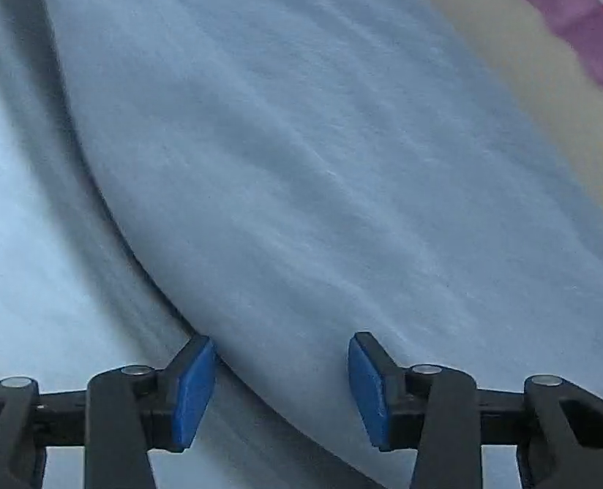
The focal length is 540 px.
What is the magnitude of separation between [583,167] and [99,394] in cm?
41.2

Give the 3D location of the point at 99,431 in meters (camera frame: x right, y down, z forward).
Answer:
(-0.029, 0.028, 0.073)

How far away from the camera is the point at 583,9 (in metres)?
0.346

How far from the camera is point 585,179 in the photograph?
0.396 meters

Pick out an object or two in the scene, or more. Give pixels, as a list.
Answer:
- grey garment [275,126]

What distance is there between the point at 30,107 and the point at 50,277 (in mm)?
75

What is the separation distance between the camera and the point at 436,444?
0.073 metres

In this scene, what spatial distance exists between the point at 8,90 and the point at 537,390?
0.699ft

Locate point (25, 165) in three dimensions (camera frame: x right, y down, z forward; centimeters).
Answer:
(-10.2, -2.9, 18.4)

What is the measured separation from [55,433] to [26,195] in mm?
119

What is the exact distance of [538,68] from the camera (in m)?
0.392

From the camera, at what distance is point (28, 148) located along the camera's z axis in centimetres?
18.7

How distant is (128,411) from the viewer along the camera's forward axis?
8.1cm

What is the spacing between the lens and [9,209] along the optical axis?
0.173 meters

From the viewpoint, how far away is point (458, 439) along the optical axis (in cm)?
7.3

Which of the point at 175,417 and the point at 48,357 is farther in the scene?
the point at 48,357
